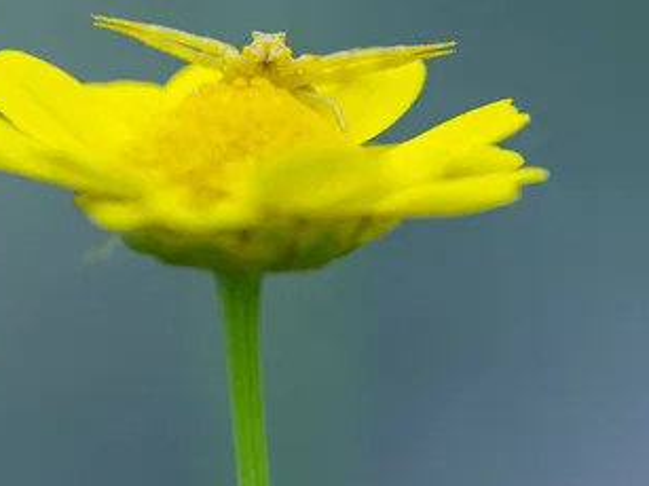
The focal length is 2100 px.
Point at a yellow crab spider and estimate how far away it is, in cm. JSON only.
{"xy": [275, 58], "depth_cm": 12.4}
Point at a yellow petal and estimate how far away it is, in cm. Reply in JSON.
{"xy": [11, 151], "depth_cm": 10.9}
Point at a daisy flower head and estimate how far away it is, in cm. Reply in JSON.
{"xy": [233, 151], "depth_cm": 11.6}
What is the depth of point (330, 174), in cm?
10.5
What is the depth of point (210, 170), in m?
0.115
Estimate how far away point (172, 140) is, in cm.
11.8
